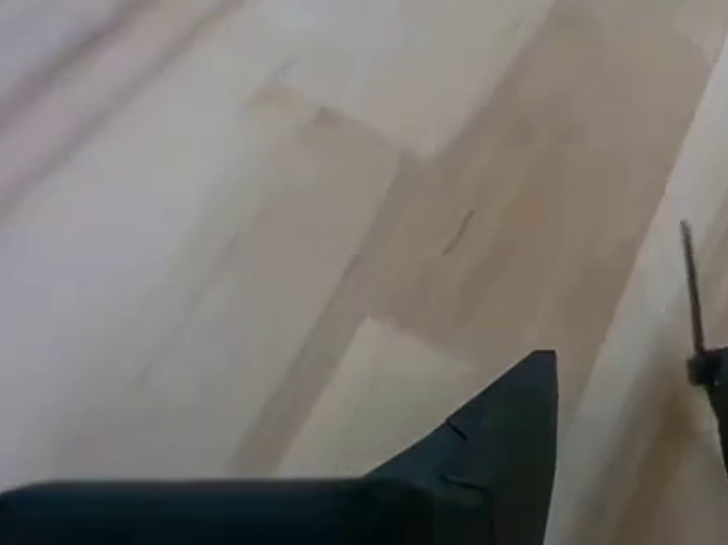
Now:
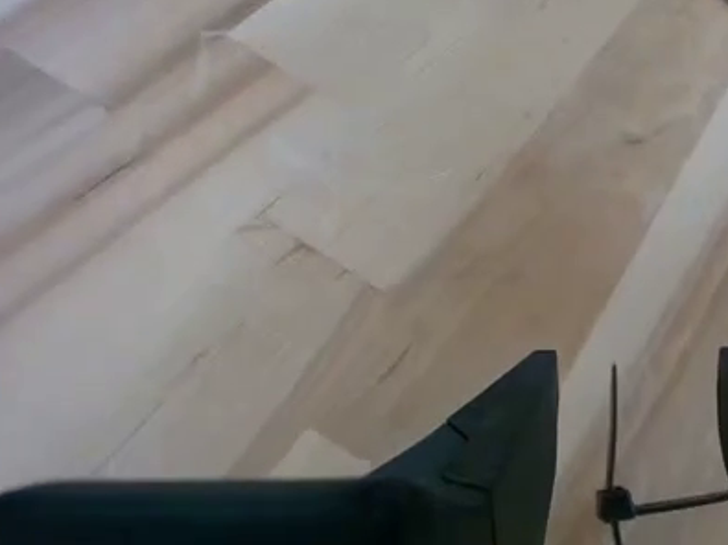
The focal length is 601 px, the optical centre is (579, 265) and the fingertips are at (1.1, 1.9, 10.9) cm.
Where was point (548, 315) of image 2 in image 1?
[615, 176]
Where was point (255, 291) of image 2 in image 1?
[281, 166]
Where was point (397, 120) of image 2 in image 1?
out of view
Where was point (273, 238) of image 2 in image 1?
[292, 108]
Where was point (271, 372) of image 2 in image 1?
[317, 257]
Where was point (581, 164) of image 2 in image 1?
[628, 5]
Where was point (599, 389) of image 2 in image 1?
[679, 253]
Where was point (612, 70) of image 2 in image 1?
out of view
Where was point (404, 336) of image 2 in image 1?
[461, 205]
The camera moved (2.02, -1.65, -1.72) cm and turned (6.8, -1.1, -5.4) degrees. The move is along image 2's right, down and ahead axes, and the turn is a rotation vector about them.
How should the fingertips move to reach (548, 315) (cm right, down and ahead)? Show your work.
Same point in image 1: (615, 176)
Lens distortion: small
Corrected for the turn = (615, 176) rotated by (-6.8, 1.1, 5.4) degrees = (631, 252)
Disparity in x = 631 - 548 = 83 px
Pixels from centre = 631 - 579 = 52 px
Depth = (focal length × move right - pixels from centre × move ahead) / disparity = (601 × 2.02 - 52 × (-1.72)) / 83 = (1214.02 - (-89.44)) / 83 = 1303.46 / 83 = 15.7 cm
Right of the camera = (x - centre x) × depth / focal length = (548 - 579) × 15.7 / 601 = -0.8 cm
Down from the camera = (y - centre y) × depth / focal length = (315 - 265) × 15.7 / 601 = 1.3 cm
From the fingertips = (right, down, depth) - fingertips = (-0.8, 1.3, 15.7) - (1.1, 1.9, 10.9) = (-1.9, -0.6, 4.8) cm
Between the fingers? no
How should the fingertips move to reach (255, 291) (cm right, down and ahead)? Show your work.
Same point in image 1: (281, 166)
Lens distortion: small
Corrected for the turn = (281, 166) rotated by (-6.8, 1.1, 5.4) degrees = (307, 212)
Disparity in y = 212 - 291 = -79 px
Pixels from centre = 212 - 265 = -53 px
Depth = (focal length × move down - pixels from centre × move ahead) / disparity = (601 × (-1.65) - (-53) × (-1.72)) / (-79) = (-991.65 - 91.16) / (-79) = -1082.81 / (-79) = 13.7 cm
Right of the camera = (x - centre x) × depth / focal length = (255 - 579) × 13.7 / 601 = -7.4 cm
Down from the camera = (y - centre y) × depth / focal length = (291 - 265) × 13.7 / 601 = 0.6 cm
From the fingertips = (right, down, depth) - fingertips = (-7.4, 0.6, 13.7) - (1.1, 1.9, 10.9) = (-8.5, -1.3, 2.8) cm
Between the fingers? no
